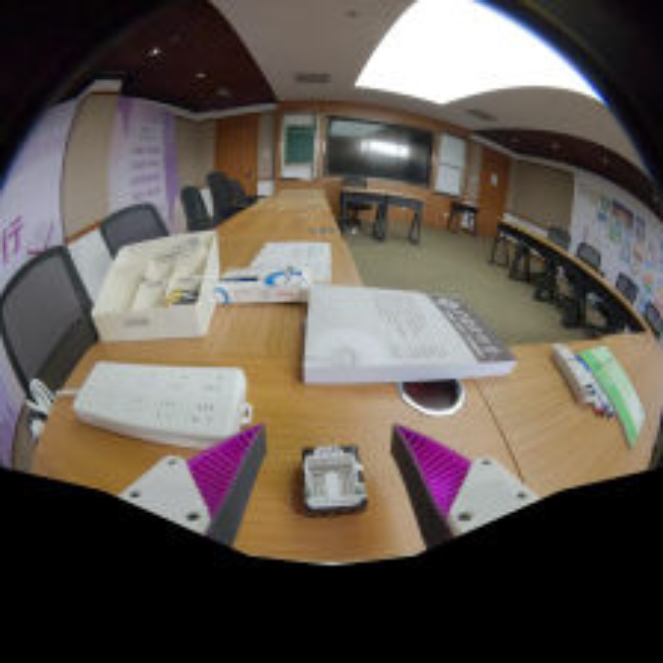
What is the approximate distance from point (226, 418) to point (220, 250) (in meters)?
0.60

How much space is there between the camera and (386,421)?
0.24 meters

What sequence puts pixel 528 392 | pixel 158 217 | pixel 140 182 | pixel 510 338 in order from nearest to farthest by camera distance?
1. pixel 528 392
2. pixel 158 217
3. pixel 510 338
4. pixel 140 182

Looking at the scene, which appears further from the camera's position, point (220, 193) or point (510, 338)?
point (220, 193)

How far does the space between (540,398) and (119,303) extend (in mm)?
679

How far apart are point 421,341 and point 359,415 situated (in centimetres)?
12.7

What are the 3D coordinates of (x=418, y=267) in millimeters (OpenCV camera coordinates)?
(1000, -722, 2812)

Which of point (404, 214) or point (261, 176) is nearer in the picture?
point (261, 176)

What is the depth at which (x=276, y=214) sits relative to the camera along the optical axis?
44.47 inches

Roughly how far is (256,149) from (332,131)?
1572 mm

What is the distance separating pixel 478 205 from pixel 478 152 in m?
1.44

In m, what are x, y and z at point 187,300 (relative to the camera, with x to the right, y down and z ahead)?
(-0.203, -0.043, 0.324)

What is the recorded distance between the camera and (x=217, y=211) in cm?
195.2

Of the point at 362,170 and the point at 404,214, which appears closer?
the point at 362,170

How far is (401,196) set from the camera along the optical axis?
3.24 metres

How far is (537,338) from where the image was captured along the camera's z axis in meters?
1.76

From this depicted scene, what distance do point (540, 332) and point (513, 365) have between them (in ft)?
7.62

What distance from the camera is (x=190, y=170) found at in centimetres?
373.1

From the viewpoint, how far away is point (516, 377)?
294mm

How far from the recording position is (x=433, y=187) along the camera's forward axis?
479.6 centimetres

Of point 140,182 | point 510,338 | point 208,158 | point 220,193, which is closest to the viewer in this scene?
point 510,338

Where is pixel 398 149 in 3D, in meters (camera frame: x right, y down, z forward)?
(1.367, -3.743, 4.253)

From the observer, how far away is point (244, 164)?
4.23 m
